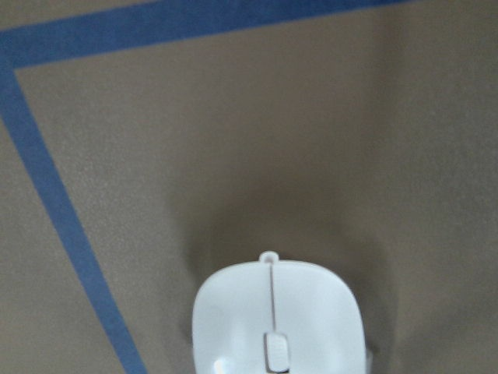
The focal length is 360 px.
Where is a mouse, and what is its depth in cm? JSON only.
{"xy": [277, 319], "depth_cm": 11.9}
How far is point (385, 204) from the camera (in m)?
0.119
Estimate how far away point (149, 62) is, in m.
0.101
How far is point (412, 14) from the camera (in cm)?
9.2
